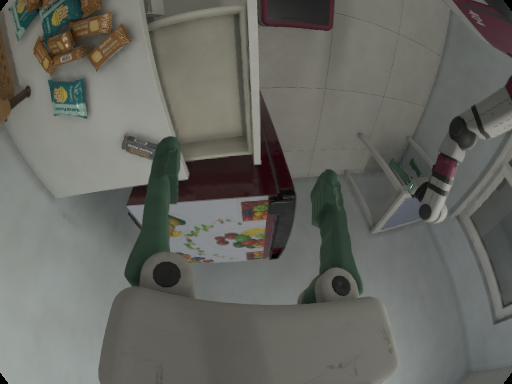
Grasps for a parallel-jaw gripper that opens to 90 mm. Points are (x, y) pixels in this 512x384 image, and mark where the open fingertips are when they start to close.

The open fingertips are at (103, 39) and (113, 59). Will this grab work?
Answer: Yes

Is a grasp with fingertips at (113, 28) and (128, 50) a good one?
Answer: Yes

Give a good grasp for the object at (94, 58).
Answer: [[103, 37], [117, 58]]

